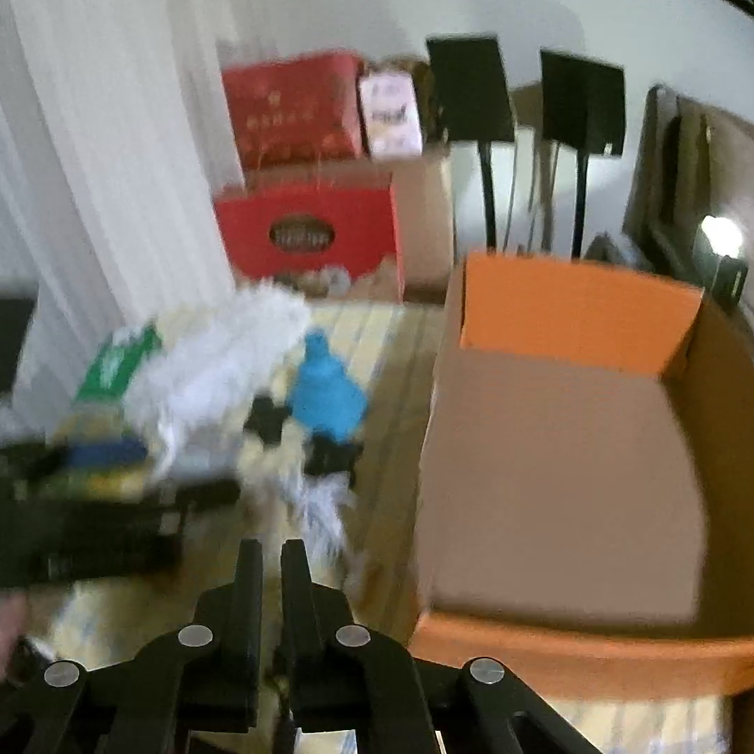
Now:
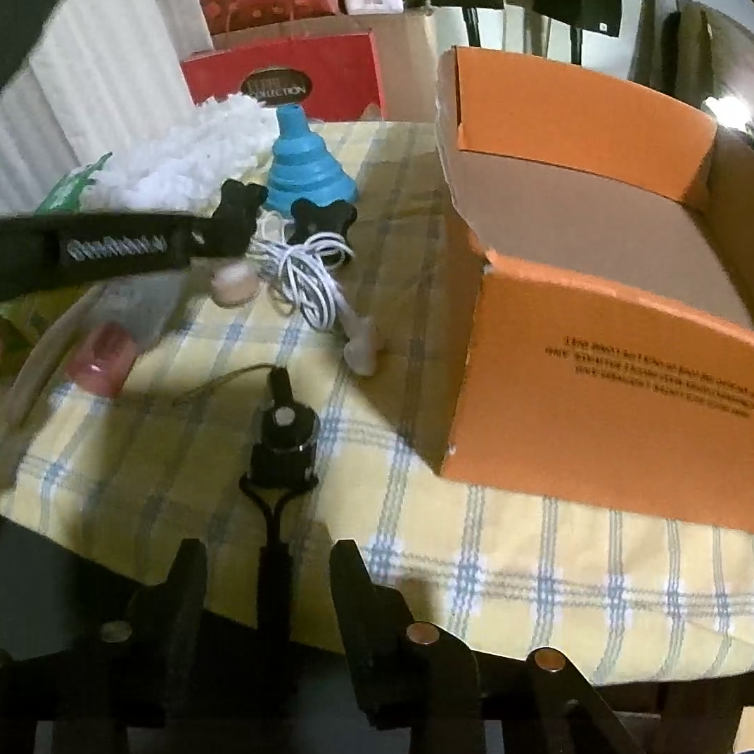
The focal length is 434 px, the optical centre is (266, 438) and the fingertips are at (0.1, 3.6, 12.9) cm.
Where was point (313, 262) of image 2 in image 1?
[324, 509]
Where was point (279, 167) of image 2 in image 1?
[303, 390]
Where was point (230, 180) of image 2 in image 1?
[260, 393]
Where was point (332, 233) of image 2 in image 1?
[341, 474]
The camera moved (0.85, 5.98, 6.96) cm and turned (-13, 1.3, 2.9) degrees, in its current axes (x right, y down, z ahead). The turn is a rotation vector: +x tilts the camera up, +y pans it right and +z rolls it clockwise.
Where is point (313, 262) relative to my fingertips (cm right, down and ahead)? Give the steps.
In image 1: (324, 509)
Lens distortion: too large to triangulate
Depth by eye: about 18.3 cm
Right of the camera: about 2.1 cm
Down from the camera: about -7.9 cm
From the fingertips = (right, down, depth) - fingertips = (2.1, -7.9, 18.3) - (0.1, 3.6, 12.9) = (2.0, -11.5, 5.4) cm
Between the fingers? no
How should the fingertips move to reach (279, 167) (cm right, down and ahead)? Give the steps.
In image 1: (303, 390)
Lens distortion: too large to triangulate
Depth by eye: about 23.4 cm
Right of the camera: about 0.8 cm
Down from the camera: about -17.0 cm
From the fingertips = (right, down, depth) - fingertips = (0.8, -17.0, 23.4) - (0.1, 3.6, 12.9) = (0.7, -20.6, 10.5) cm
Between the fingers? no
